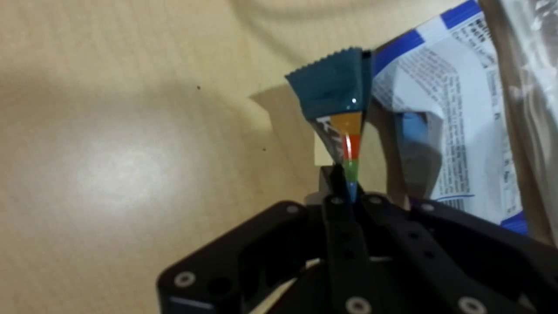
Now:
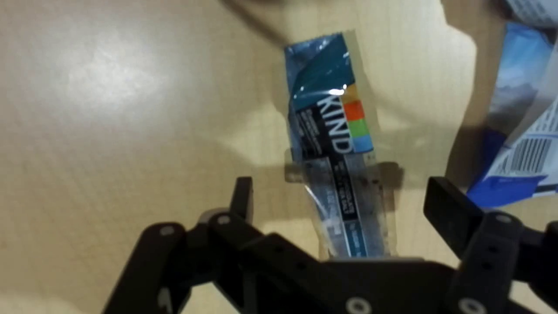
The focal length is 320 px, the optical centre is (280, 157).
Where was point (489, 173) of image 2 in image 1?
hidden
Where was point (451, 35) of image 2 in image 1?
hidden
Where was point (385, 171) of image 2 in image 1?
hidden
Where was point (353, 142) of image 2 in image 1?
moved
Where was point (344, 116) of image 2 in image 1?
moved
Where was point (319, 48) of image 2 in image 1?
moved
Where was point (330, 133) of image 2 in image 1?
moved
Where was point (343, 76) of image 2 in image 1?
moved
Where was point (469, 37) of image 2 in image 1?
[369, 121]
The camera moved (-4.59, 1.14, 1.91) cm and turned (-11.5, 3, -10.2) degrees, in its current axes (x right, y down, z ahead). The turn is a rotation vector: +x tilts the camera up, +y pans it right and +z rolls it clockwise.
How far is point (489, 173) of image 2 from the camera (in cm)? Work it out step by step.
Match in image 1: hidden, so can't triangulate
Depth by eye ≈ 16.2 cm
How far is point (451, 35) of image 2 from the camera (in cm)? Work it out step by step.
Match in image 1: hidden, so can't triangulate
Depth by eye ≈ 15.6 cm
